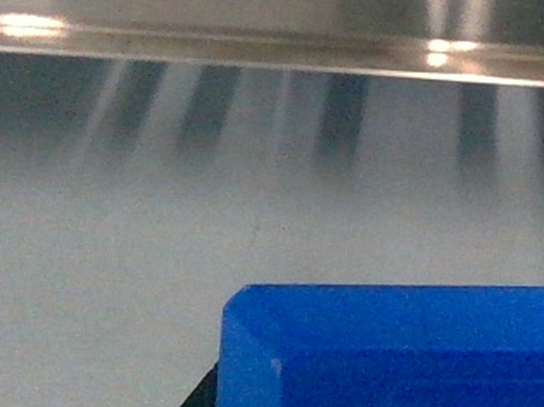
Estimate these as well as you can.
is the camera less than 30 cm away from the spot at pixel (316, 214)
No
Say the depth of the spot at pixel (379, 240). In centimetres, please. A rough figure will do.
77
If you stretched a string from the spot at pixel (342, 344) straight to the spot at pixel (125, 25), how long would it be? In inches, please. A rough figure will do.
21
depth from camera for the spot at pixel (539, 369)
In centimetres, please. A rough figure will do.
6
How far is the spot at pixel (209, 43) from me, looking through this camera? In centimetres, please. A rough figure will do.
53
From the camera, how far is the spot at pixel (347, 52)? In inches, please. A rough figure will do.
20
